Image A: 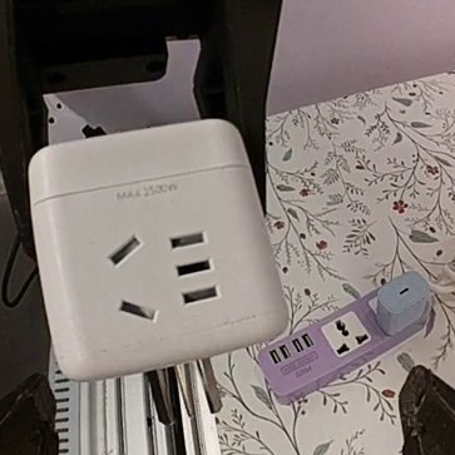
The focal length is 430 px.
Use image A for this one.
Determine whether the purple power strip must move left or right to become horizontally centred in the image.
Left.
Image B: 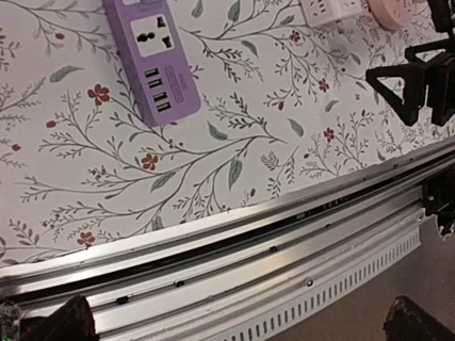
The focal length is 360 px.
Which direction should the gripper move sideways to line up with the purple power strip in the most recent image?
Left.
